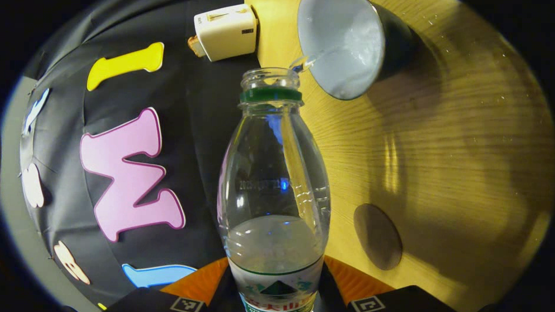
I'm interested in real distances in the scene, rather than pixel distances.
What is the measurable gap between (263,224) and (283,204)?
15 mm

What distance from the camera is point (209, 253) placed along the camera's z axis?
0.404m

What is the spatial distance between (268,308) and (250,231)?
6.7cm

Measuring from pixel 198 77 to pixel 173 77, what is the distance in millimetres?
66

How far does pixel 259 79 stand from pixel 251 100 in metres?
0.014

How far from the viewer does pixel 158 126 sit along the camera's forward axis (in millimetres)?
401

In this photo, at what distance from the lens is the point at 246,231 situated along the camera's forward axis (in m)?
0.082

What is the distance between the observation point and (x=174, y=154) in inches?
16.28

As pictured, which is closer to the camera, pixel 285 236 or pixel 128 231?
pixel 285 236

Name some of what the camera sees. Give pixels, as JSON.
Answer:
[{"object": "clear water bottle", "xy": [273, 192]}, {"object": "open teacup", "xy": [345, 39]}, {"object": "toaster", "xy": [226, 31]}, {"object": "round brown coaster", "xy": [378, 236]}]

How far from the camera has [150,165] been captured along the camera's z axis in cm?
38.6

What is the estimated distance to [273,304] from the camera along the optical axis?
79 millimetres

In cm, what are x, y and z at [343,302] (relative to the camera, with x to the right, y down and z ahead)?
(3.3, 8.1, 6.1)

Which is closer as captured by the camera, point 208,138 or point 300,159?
point 300,159

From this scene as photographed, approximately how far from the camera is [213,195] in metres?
0.433

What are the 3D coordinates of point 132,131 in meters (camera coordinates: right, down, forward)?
(-0.374, -0.082, 0.378)

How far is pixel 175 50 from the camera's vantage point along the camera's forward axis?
0.346 metres
